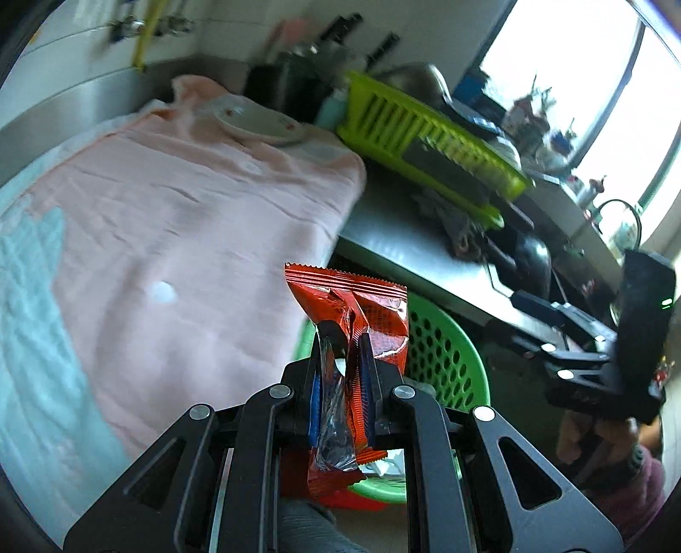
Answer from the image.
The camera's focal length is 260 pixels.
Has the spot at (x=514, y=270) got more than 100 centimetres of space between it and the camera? No
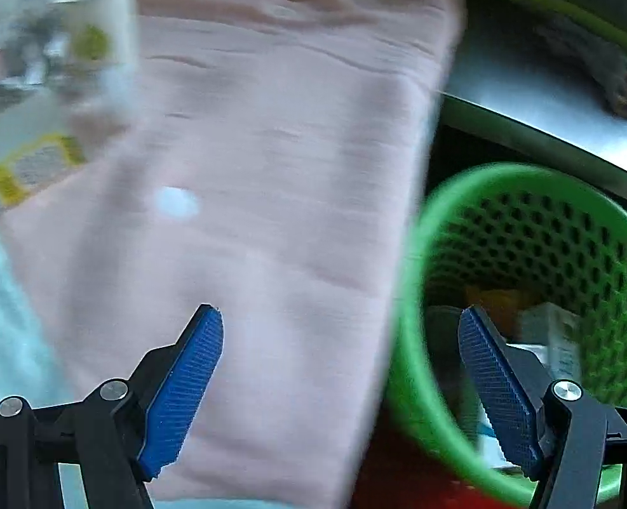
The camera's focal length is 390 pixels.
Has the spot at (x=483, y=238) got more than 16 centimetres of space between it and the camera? Yes
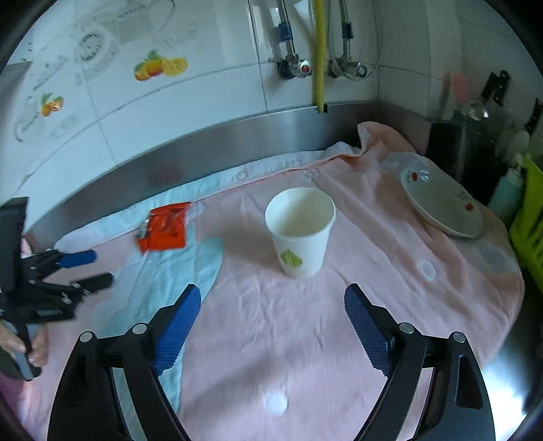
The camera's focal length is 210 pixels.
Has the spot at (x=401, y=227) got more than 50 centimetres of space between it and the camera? No
